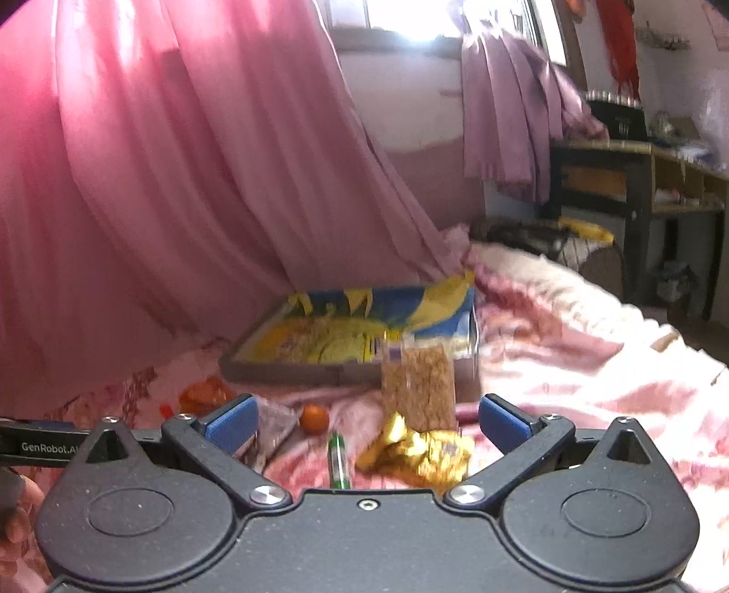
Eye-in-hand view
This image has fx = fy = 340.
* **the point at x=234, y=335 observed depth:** 58 centimeters
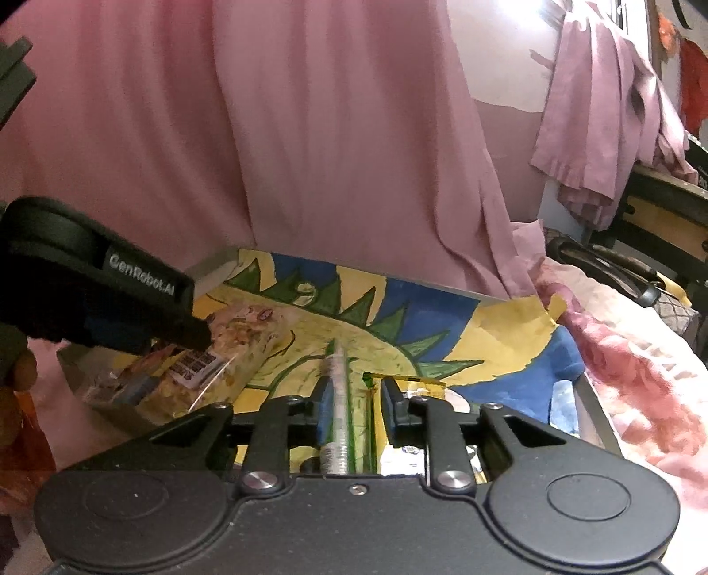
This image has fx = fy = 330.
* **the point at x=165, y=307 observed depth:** 11 centimeters
